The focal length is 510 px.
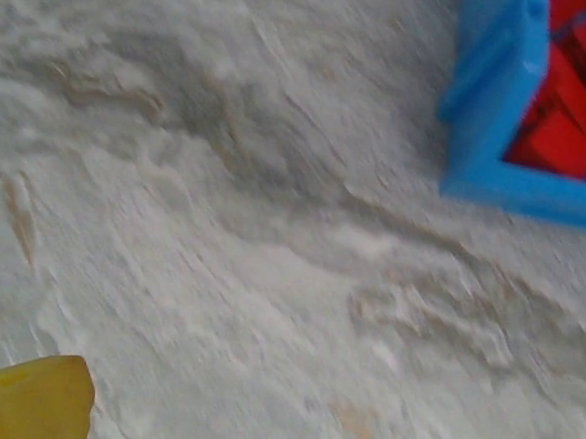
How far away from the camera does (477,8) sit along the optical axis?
0.293m

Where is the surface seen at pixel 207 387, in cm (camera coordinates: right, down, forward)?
(-4.4, 8.6, 26.9)

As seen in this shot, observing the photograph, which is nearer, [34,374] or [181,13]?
[34,374]

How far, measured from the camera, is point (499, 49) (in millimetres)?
228

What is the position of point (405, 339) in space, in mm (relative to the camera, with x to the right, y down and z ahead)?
(64, 68, 286)

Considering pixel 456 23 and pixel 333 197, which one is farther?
pixel 456 23

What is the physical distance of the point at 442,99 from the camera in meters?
0.306

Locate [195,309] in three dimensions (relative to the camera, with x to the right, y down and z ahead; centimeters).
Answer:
(-5.1, 4.8, 27.6)

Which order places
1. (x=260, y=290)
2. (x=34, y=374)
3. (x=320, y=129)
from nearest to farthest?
(x=34, y=374)
(x=260, y=290)
(x=320, y=129)

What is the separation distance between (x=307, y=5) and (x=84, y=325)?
234 mm

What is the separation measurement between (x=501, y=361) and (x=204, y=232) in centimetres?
18.6

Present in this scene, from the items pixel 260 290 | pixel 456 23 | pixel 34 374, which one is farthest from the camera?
pixel 456 23

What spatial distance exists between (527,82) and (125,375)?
0.239 meters

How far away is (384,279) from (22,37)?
0.253 meters

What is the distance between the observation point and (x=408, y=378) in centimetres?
28.1

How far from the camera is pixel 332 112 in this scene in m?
0.311

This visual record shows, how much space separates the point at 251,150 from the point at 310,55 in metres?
0.075

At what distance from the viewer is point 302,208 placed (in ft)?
0.968

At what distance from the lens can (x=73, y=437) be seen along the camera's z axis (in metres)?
0.094

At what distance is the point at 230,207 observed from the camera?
29.0 centimetres

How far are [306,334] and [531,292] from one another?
141 mm

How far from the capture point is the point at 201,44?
12.22 inches

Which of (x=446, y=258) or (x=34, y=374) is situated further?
(x=446, y=258)
